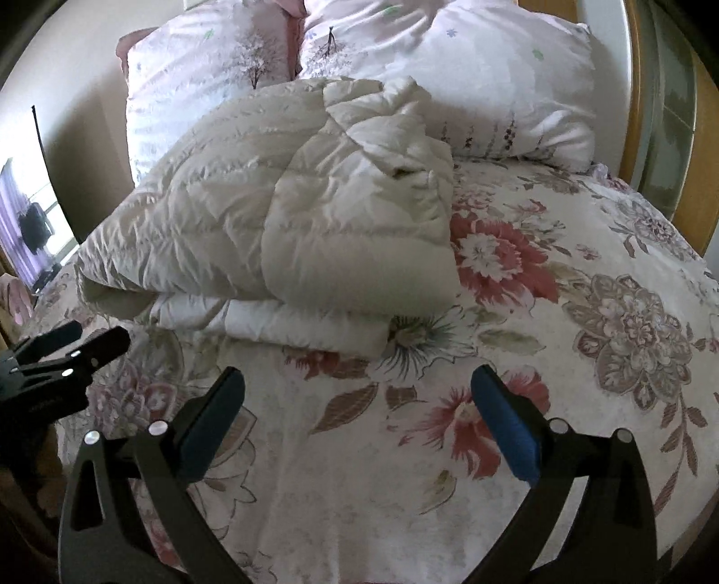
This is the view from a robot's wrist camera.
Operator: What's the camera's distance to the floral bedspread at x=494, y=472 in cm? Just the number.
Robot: 9.1
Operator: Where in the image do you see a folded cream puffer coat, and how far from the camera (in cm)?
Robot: x=288, y=216, 11.5 centimeters
